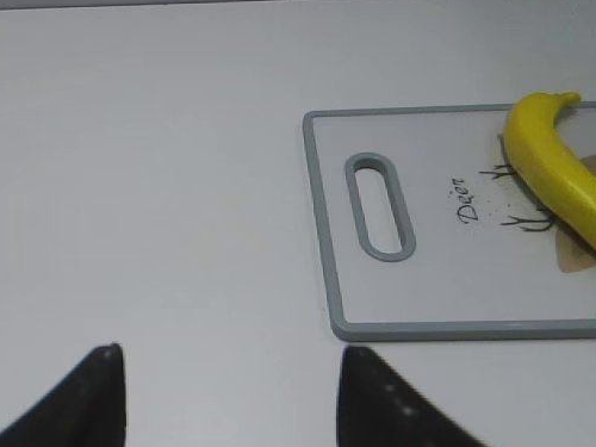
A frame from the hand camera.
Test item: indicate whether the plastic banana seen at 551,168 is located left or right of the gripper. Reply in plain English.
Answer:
To grasp the plastic banana seen at 551,168, the jaws have to slide right.
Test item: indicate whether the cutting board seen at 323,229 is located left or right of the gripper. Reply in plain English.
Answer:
To grasp the cutting board seen at 323,229, the jaws have to slide right.
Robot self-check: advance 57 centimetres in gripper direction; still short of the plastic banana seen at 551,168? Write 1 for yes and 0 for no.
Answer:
0
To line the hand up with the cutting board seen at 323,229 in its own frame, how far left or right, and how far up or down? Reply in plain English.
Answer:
In the gripper frame, pointing the fingers straight at the cutting board seen at 323,229 calls for a shift of 0.073 metres right and 0.077 metres down.
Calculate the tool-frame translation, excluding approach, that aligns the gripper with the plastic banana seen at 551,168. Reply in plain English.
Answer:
In the gripper's frame, pointing the fingers straight at the plastic banana seen at 551,168 calls for a shift of 0.232 metres right and 0.032 metres down.
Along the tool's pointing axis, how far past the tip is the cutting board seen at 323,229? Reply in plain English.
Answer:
The forward offset of the cutting board seen at 323,229 from the gripper's fingertips along the gripper's pointing direction is 0.307 metres.
